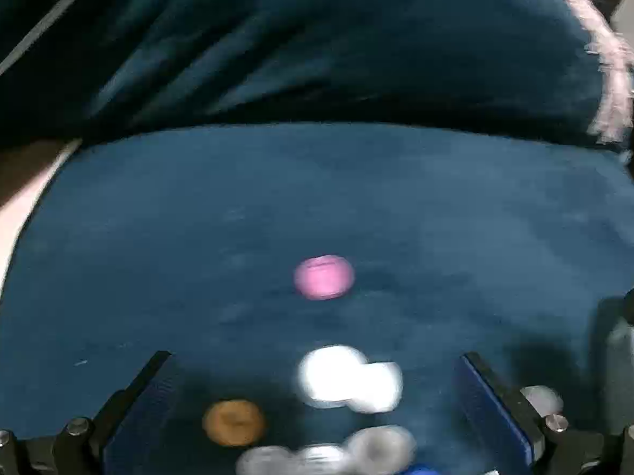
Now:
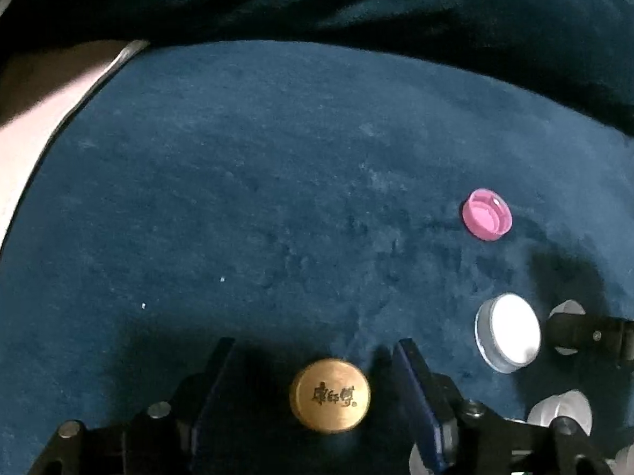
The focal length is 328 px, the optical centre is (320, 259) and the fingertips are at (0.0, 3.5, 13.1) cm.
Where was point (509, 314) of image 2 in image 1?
[327, 363]
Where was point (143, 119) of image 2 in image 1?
[77, 223]
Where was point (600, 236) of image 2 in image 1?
[482, 268]
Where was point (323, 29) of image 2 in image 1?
[212, 116]
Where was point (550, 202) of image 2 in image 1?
[418, 247]
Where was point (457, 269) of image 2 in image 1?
[288, 329]
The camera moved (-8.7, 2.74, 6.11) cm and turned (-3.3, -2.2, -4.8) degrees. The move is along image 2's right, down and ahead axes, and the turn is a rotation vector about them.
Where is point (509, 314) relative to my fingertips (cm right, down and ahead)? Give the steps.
Match in image 1: (327, 363)
Lens distortion: too large to triangulate
Depth: about 14.3 cm
Right of the camera: about 9.5 cm
Down from the camera: about 2.8 cm
Offset = (right, down, depth) - fingertips = (9.5, 2.8, 14.3) - (0.0, 3.5, 13.1) = (9.5, -0.7, 1.2) cm
Between the fingers? no
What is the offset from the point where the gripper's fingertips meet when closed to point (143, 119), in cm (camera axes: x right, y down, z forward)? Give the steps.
Match in image 1: (77, 223)
Lens distortion: too large to triangulate
Depth: about 17.2 cm
Right of the camera: about -11.2 cm
Down from the camera: about -8.9 cm
Offset = (right, down, depth) - fingertips = (-11.2, -8.9, 17.2) - (0.0, 3.5, 13.1) = (-11.2, -12.4, 4.1) cm
Between the fingers? no
